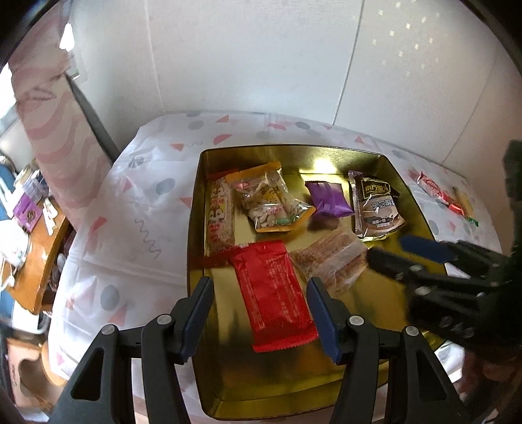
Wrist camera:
Can you estimate how wide the red packet located at column 281, row 323 actually is in millimeters? Format: JSON
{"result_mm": 51}
What distance separates the purple packet located at column 329, row 201 from the camera in millimeters? Format: JSON
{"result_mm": 227}
What's the depth to the red packet located at column 281, row 323 in millimeters? Format: JSON
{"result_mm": 155}
